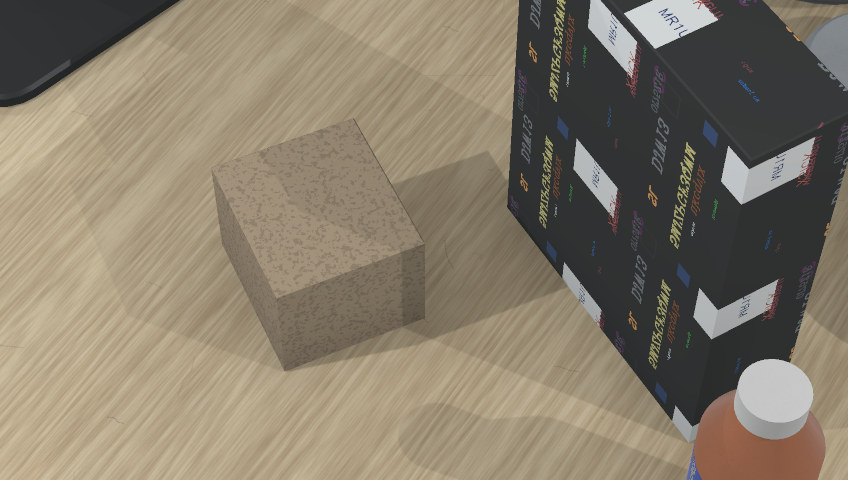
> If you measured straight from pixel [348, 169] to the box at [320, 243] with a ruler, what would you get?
A string stretched from pixel [348, 169] to the box at [320, 243] would measure 4.6 cm.
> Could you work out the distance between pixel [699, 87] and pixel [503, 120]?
In the real scene, pixel [699, 87] and pixel [503, 120] are separated by 27.6 cm, point to point.
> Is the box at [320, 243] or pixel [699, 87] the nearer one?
Of the box at [320, 243] and pixel [699, 87], the one in front from the camera's view is pixel [699, 87].
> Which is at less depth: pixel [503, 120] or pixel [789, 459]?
Between pixel [503, 120] and pixel [789, 459], the lens is nearest to pixel [789, 459].
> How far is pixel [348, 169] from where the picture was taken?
Pixel [348, 169] appears at a camera distance of 91.3 cm.
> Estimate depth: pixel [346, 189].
The distance between the camera and pixel [346, 189] comes out to 90.5 cm.
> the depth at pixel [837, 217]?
The distance between the camera and pixel [837, 217] comes out to 97.6 cm.
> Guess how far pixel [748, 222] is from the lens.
The distance from the camera to pixel [748, 222] is 76.2 cm.
